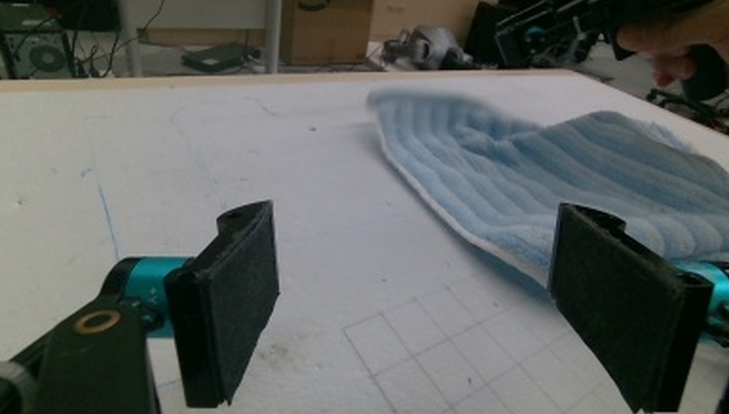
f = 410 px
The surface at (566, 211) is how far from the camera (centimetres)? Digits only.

10

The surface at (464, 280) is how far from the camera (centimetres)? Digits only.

21

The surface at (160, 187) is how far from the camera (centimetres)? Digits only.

23

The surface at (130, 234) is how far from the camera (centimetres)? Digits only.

19

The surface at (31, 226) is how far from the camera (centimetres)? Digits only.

19

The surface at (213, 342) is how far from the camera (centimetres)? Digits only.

7

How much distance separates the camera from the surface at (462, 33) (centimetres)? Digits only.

296

